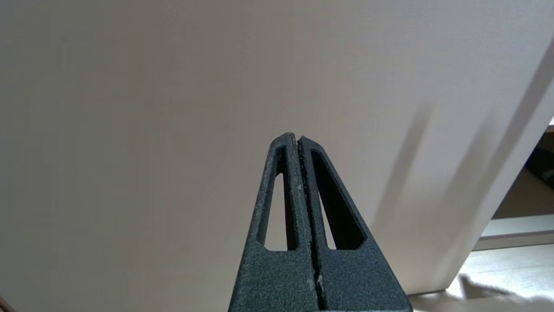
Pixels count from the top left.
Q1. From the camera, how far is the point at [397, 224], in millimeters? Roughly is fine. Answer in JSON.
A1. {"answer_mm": 666}

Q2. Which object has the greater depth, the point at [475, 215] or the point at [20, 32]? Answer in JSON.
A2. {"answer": "point at [475, 215]"}

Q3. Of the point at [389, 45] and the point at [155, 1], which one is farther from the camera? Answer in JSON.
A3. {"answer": "point at [389, 45]"}

